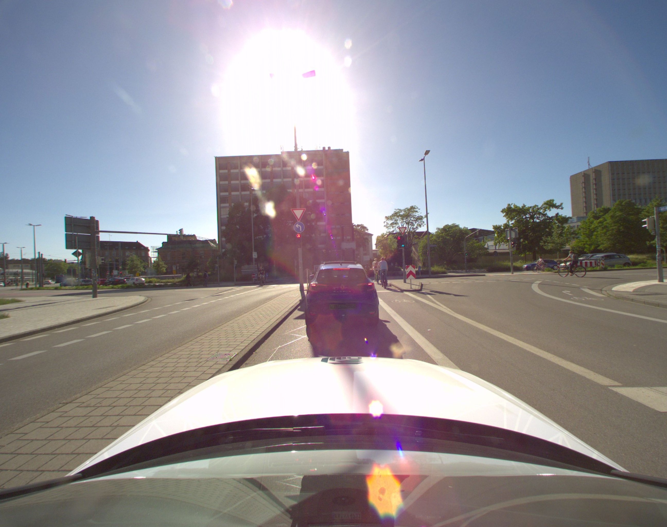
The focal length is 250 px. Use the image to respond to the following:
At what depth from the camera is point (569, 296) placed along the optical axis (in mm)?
10064

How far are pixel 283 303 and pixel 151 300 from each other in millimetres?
10758

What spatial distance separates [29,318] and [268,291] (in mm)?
9775

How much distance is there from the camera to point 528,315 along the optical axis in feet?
22.7

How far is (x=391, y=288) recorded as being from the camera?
586 inches

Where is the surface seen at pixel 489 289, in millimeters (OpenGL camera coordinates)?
(7765, -1382, -12805)

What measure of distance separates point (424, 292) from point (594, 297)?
20.3ft

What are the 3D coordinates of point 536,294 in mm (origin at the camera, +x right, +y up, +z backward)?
(8512, -1379, -10697)

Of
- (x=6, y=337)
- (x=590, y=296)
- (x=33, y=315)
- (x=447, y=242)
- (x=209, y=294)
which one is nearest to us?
(x=6, y=337)

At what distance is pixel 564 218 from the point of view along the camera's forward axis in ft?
136

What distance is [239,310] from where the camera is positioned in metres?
8.80

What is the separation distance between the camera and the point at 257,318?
6.67 m

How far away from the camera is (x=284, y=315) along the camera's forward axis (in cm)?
705

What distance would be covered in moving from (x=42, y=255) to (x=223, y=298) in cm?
7062

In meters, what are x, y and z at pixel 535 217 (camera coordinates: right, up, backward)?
(37.06, 8.23, -46.96)

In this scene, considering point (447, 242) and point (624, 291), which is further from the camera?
point (447, 242)

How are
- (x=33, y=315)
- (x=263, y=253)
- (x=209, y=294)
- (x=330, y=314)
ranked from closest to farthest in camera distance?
1. (x=330, y=314)
2. (x=33, y=315)
3. (x=209, y=294)
4. (x=263, y=253)

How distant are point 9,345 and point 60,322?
2.51 metres

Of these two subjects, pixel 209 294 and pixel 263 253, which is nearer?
pixel 209 294

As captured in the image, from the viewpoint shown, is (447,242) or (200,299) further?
(447,242)

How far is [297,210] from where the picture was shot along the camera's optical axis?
45.9 feet

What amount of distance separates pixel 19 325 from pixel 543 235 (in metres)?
56.2

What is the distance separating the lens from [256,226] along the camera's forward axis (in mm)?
51119
